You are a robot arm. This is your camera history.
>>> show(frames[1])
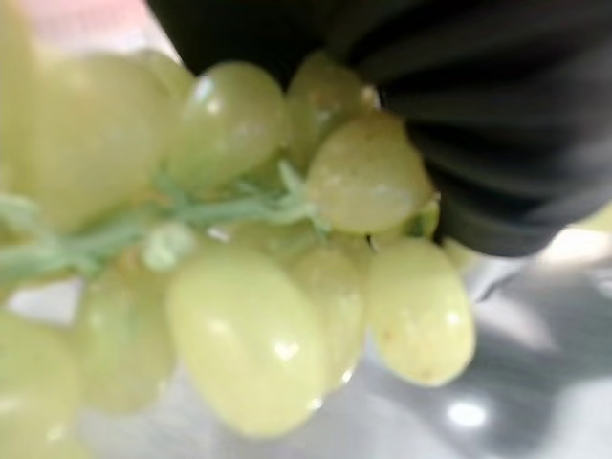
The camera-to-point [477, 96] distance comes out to 4 centimetres.
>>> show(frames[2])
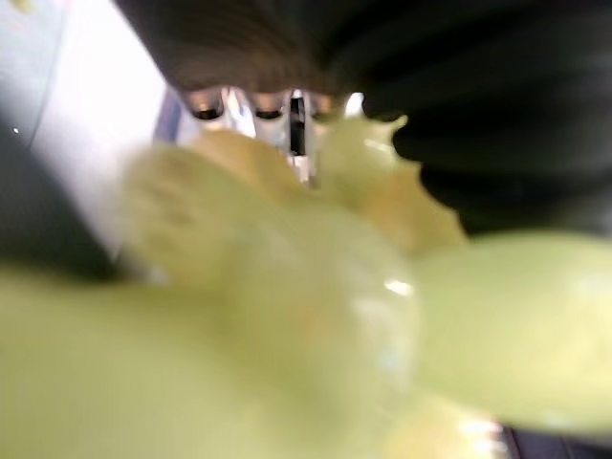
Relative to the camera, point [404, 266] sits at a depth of 8 centimetres.
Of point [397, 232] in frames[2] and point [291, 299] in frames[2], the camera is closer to point [291, 299] in frames[2].
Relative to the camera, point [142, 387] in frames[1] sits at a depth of 7 centimetres.
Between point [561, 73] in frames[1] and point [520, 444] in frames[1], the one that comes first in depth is point [561, 73] in frames[1].
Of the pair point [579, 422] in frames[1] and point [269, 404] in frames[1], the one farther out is point [579, 422] in frames[1].
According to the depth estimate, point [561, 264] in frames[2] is 8 centimetres from the camera.
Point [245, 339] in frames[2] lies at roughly 7 centimetres from the camera.
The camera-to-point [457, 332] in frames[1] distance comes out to 7 centimetres.
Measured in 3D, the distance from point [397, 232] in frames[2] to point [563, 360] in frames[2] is 6 centimetres.
